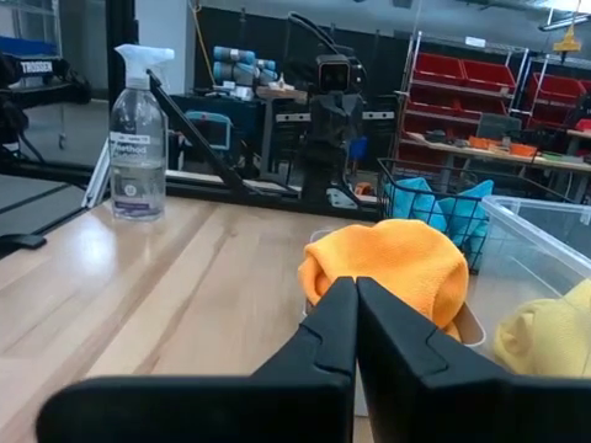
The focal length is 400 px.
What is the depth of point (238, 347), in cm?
36.4
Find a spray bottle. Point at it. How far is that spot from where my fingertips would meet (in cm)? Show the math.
Where the fingertips would meet: pixel (359, 290), depth ≈ 10.9 cm
Spray bottle: pixel (136, 135), depth ≈ 57.0 cm
Forward = object depth - fingertip depth = 57.0 - 10.9 = 46.1 cm
Right of the fingertips ≈ -27.6 cm
Down from the fingertips ≈ -14.4 cm
Distance = sqrt(forward^2 + right^2 + down^2) = sqrt(46.1^2 + (-27.6)^2 + (-14.4)^2) = 55.6 cm
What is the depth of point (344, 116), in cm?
50.6
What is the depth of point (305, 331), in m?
0.072
